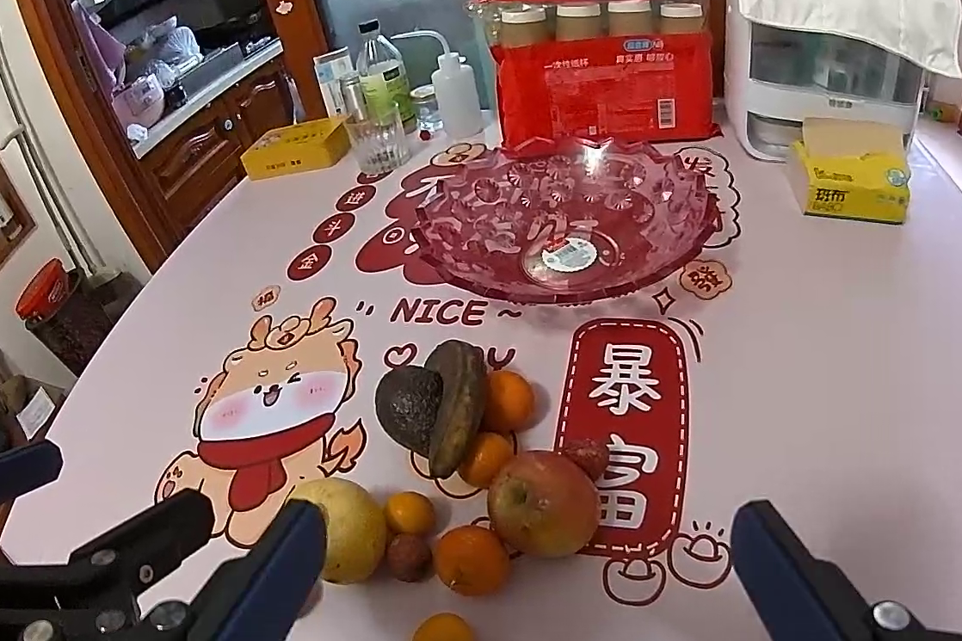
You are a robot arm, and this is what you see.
To move the yellow tissue box at (849, 169) toward the frame edge it is already nearest, should the wrist yaw right or left? left
Gust hitting the yellow tissue box at (849, 169) on its outward-facing side: would it move left or right in the photo? left
